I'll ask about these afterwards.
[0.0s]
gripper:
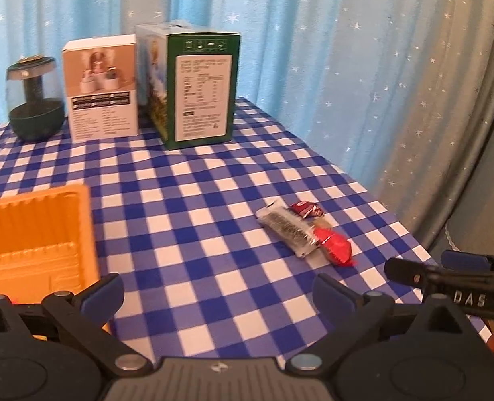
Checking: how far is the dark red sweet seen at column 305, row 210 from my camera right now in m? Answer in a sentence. The camera is 0.409 m from the dark red sweet seen at column 305, row 210.
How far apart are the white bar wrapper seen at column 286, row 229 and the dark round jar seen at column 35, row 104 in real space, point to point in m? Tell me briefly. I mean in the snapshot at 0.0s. Estimated: 0.527 m.
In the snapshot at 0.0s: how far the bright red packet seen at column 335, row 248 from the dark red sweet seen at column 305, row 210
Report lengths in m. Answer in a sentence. My estimate is 0.098 m.
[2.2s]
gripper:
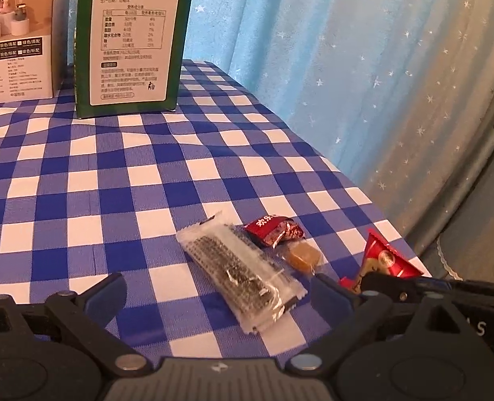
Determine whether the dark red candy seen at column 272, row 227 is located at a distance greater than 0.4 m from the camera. No.
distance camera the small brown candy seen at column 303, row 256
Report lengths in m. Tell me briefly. 0.219 m, roughly.
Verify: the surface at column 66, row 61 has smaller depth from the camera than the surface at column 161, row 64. No.
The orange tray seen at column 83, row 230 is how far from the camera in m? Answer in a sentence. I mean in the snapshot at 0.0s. The depth is 0.253 m.
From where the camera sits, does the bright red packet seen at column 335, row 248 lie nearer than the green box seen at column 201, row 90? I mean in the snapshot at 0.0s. Yes.
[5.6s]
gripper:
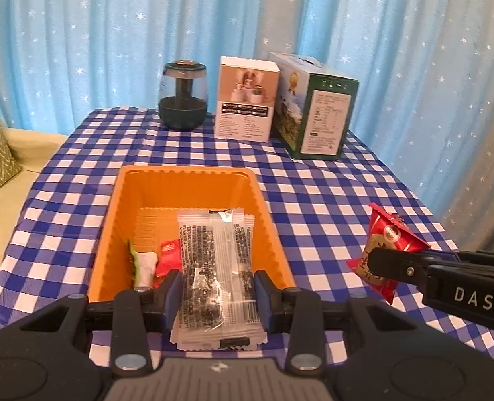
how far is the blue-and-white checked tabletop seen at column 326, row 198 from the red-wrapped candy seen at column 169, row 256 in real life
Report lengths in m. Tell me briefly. Around 0.331 m.
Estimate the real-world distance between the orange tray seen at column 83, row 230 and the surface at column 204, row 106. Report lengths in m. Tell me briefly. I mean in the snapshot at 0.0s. Around 0.313 m, point to point.
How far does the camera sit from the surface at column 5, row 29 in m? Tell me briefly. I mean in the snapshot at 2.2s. Estimated at 0.240 m.
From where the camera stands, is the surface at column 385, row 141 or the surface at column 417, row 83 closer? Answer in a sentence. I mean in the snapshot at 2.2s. That would be the surface at column 417, row 83.
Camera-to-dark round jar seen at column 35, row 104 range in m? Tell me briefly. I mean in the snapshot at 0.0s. 0.464 m or so.
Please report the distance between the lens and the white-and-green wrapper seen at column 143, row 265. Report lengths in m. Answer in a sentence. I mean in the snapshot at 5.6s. The camera is 0.348 m from the white-and-green wrapper seen at column 143, row 265.
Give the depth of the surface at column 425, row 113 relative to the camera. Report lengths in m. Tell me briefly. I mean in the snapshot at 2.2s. Roughly 0.842 m from the viewpoint.
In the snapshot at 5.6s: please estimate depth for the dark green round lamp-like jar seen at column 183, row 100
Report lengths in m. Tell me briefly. Roughly 0.691 m from the viewpoint.
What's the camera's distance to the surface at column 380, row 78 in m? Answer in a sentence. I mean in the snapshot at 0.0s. It's roughly 0.843 m from the lens.
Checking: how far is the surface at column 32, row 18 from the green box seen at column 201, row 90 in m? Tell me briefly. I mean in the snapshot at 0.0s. About 0.584 m, straight-line.
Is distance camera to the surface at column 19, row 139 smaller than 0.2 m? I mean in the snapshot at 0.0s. No.
